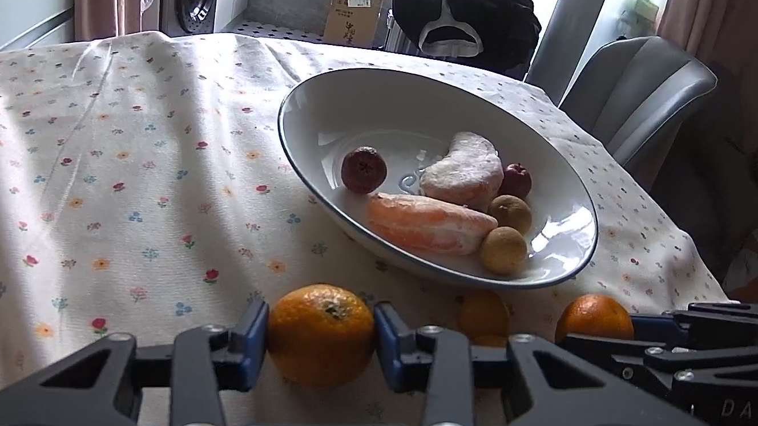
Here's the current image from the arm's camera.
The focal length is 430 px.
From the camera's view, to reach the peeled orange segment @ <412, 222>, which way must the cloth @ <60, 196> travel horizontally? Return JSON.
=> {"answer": "right"}
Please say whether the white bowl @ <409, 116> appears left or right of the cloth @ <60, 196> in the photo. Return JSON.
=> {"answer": "right"}
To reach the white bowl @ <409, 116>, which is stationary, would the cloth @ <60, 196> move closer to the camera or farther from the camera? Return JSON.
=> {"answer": "farther"}
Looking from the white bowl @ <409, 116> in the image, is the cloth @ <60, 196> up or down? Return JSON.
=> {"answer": "down"}
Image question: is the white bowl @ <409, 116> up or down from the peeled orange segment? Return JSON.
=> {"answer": "up"}
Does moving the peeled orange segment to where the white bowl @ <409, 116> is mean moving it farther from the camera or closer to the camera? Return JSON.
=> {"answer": "farther"}
